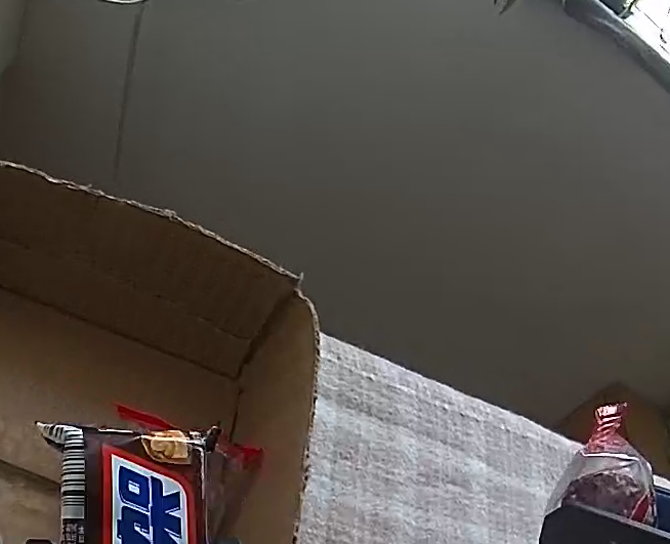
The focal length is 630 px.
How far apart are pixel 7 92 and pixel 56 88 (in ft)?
0.210

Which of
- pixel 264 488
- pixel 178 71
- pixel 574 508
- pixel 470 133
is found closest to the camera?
pixel 574 508

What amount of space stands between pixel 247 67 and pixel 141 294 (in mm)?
413

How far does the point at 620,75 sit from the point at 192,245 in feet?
1.883

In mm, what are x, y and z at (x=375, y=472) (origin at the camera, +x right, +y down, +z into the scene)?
(22, 92, 287)

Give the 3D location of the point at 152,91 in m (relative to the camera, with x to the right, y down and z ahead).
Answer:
(-0.175, -0.189, 0.613)

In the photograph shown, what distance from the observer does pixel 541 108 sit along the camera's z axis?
64.7cm

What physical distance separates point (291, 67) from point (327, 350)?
37.8 centimetres

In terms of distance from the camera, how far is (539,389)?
96.6cm

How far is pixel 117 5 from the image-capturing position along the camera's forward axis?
0.552 meters

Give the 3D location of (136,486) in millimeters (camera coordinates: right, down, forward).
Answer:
(-35, 39, 106)

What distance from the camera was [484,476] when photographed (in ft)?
1.064

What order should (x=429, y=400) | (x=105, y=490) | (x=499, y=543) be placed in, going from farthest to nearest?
(x=429, y=400)
(x=499, y=543)
(x=105, y=490)

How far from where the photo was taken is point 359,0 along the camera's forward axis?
0.571 metres

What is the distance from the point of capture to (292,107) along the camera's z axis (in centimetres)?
63.9

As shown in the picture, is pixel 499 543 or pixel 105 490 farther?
pixel 499 543

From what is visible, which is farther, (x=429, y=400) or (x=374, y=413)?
(x=429, y=400)

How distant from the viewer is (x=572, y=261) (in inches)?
30.95

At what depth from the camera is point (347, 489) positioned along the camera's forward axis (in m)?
0.272

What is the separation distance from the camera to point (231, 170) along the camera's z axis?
0.683 meters

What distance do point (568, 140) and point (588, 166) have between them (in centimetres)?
4.5

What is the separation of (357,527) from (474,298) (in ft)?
1.951

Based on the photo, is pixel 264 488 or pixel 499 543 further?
pixel 499 543
